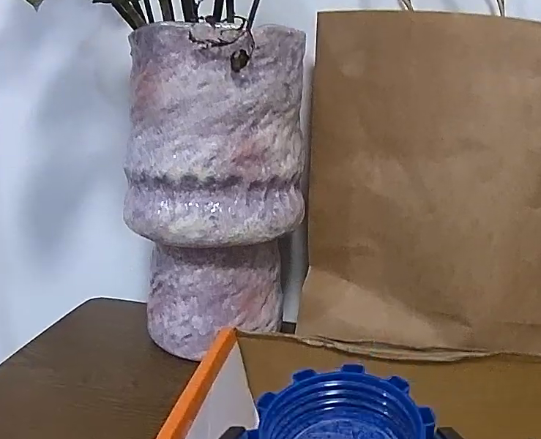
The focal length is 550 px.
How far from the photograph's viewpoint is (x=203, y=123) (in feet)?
1.131

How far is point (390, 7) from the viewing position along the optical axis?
414 millimetres

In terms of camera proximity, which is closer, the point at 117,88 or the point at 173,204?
the point at 173,204

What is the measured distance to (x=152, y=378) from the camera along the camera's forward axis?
1.247 ft

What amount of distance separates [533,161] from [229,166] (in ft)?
0.675

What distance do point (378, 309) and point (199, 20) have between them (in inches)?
9.51

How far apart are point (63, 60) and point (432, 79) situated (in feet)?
1.175

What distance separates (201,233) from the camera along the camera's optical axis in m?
0.358

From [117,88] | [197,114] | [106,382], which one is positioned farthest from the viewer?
[117,88]

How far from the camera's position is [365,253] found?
402 mm

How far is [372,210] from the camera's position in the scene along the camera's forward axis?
393mm

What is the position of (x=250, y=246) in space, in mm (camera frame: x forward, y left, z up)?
(392, 14, -19)

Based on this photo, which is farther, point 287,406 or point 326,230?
point 326,230

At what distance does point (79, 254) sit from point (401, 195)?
0.344 m

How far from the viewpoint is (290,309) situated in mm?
459

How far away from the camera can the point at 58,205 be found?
549mm

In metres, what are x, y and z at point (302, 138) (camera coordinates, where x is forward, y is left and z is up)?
(0.400, -0.023, 0.060)

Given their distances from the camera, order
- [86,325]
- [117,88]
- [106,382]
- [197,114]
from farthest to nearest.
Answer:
[117,88]
[86,325]
[106,382]
[197,114]

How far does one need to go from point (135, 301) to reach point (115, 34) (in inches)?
10.43

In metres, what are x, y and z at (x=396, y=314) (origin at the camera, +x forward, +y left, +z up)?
(0.391, -0.092, -0.070)

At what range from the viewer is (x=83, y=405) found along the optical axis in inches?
13.40

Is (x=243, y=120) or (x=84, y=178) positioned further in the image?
(x=84, y=178)

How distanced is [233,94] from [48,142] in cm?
28.3
